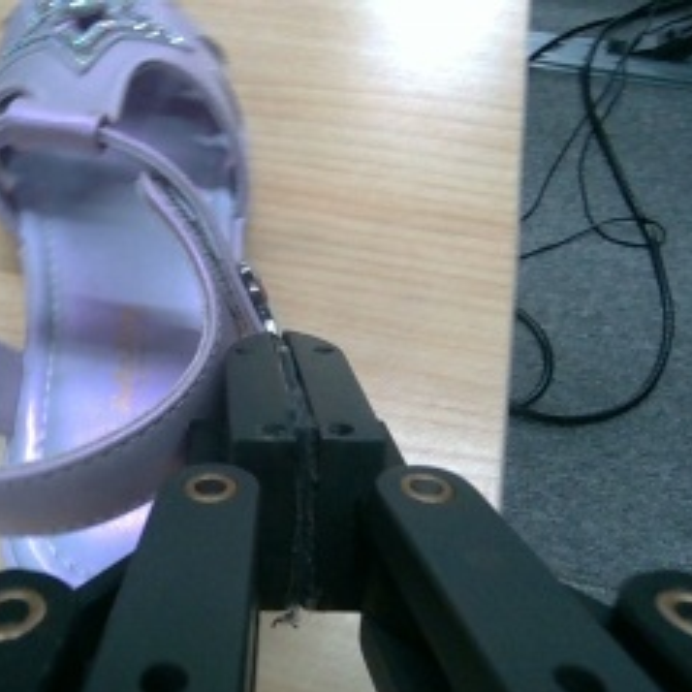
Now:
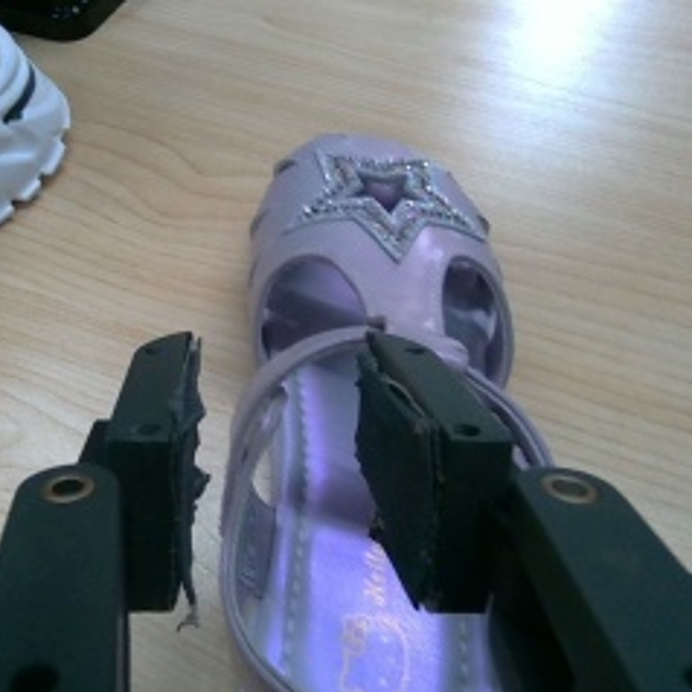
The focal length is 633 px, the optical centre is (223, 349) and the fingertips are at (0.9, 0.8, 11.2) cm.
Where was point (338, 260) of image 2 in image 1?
[29, 86]
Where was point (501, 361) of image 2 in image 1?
[239, 185]
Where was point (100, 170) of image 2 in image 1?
out of view
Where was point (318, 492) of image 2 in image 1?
[69, 329]
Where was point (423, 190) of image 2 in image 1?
[125, 12]
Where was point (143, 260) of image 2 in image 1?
out of view
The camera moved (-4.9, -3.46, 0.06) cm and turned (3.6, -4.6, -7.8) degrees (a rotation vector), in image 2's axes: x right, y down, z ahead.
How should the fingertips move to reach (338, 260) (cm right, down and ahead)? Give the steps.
Match in image 1: (29, 86)
Lens distortion: small
With the camera's turn undone = (29, 86) rotated by (-3.6, 4.6, 7.8) degrees = (120, 116)
Parallax in x = 120 - 338 = -218 px
Pixels from centre = 120 - 223 = -103 px
Depth = (focal length * move right - pixels from centre * move ahead) / parallax = (633 * (-4.9) - (-103) * 0.06) / (-218) = (-3101.7 - (-6.18)) / (-218) = -3095.52 / (-218) = 14.2 cm
Right of the camera = (x - centre x) * depth / focal length = (338 - 223) * 14.2 / 633 = 2.6 cm
Down from the camera = (y - centre y) * depth / focal length = (260 - 349) * 14.2 / 633 = -2.0 cm
From the fingertips = (right, down, depth) - fingertips = (2.6, -2.0, 14.2) - (0.9, 0.8, 11.2) = (1.7, -2.8, 3.0) cm
Would the fingertips close on that exact spot? no
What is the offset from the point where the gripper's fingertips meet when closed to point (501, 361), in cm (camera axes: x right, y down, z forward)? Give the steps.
Match in image 1: (239, 185)
Lens distortion: small
With the camera's turn undone = (239, 185) rotated by (-3.6, 4.6, 7.8) degrees = (309, 233)
Parallax in x = 309 - 501 = -192 px
Pixels from centre = 309 - 223 = 86 px
Depth = (focal length * move right - pixels from centre * move ahead) / parallax = (633 * (-4.9) - 86 * 0.06) / (-192) = (-3101.7 - 5.16) / (-192) = -3106.86 / (-192) = 16.2 cm
Right of the camera = (x - centre x) * depth / focal length = (501 - 223) * 16.2 / 633 = 7.1 cm
Down from the camera = (y - centre y) * depth / focal length = (361 - 349) * 16.2 / 633 = 0.3 cm
From the fingertips = (right, down, depth) - fingertips = (7.1, 0.3, 16.2) - (0.9, 0.8, 11.2) = (6.2, -0.5, 5.0) cm
Would the fingertips close on that exact spot? no
